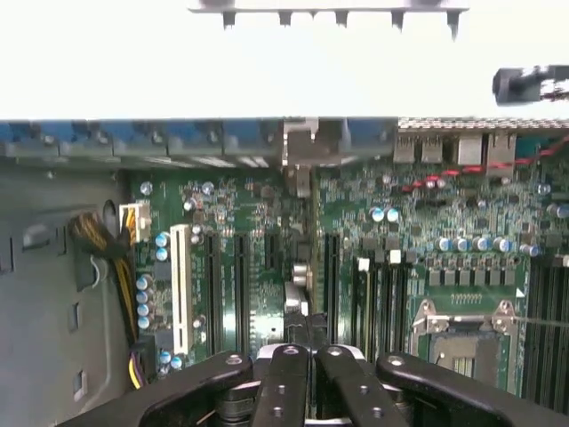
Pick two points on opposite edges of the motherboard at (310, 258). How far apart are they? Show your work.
True size: about 28.0 cm
Opposite edges: (135, 253), (538, 265)
Size in pixels = sqrt((538 - 135)^2 + (265 - 253)^2) = 403 px
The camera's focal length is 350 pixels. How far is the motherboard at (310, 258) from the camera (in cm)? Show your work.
Depth = focal length * true size / size in pixels = 350 * 28.0 / 403 = 24.3 cm
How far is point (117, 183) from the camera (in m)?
0.231
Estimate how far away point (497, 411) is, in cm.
7.7
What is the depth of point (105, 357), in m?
0.217
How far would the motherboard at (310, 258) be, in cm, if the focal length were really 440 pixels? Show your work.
Depth = focal length * true size / size in pixels = 440 * 28.0 / 403 = 30.6 cm
